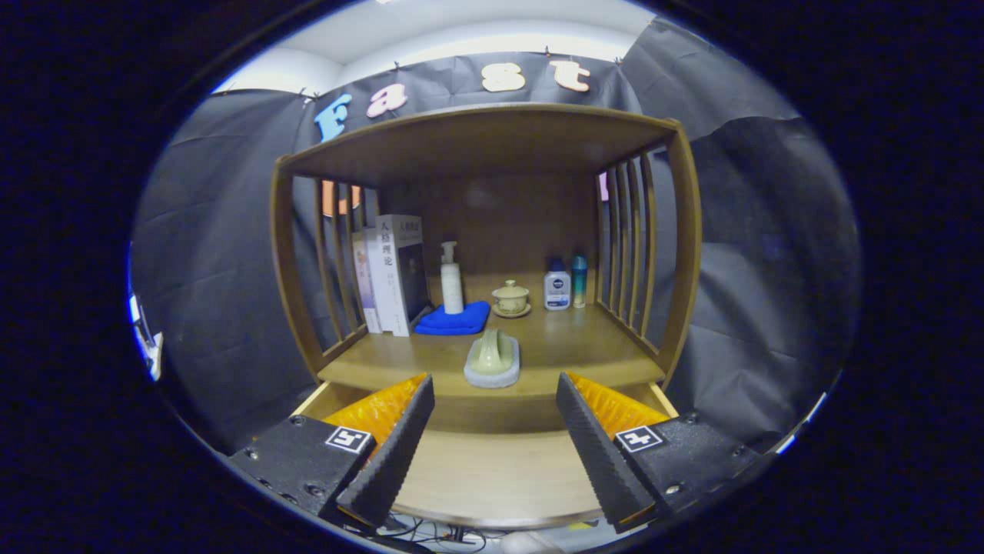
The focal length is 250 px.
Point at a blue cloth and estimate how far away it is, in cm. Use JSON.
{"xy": [439, 324], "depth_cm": 47.5}
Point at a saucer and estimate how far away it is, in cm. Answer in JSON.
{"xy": [527, 308], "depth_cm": 55.4}
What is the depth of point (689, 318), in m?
0.23
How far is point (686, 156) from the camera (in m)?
0.19
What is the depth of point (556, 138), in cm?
30.3
